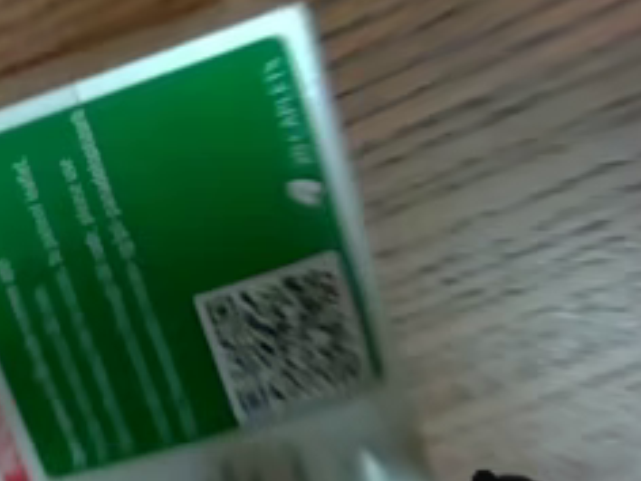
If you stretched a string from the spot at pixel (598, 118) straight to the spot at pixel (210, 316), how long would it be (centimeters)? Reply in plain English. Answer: A straight line from the spot at pixel (598, 118) to the spot at pixel (210, 316) would be 5.9 centimeters long.
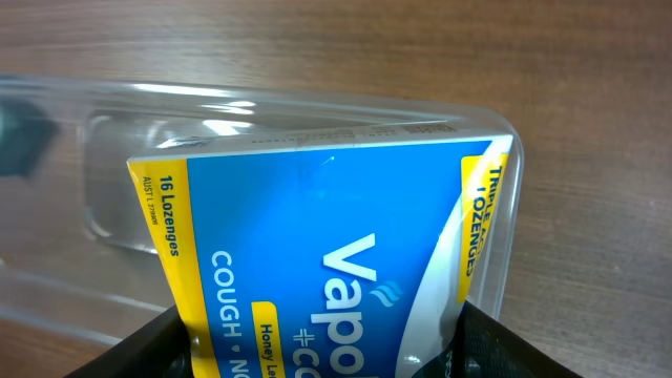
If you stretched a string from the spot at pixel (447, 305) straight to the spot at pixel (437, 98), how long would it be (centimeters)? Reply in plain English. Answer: A straight line from the spot at pixel (447, 305) to the spot at pixel (437, 98) would be 16.9 centimeters long.
